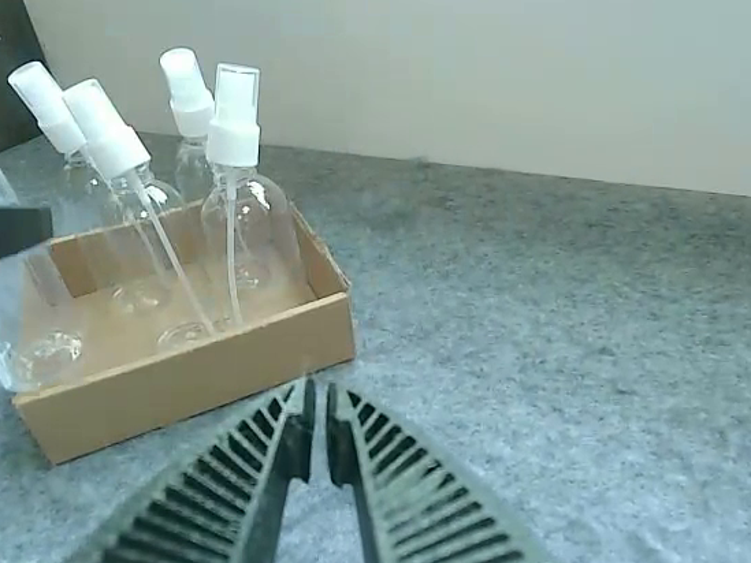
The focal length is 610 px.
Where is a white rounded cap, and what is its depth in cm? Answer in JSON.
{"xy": [116, 149], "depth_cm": 27.0}
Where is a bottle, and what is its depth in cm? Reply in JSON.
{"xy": [251, 234], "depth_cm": 28.5}
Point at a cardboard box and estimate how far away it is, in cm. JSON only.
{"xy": [80, 416], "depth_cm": 26.8}
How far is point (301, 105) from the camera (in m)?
0.531
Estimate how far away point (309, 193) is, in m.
0.477
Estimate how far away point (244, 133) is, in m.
0.264
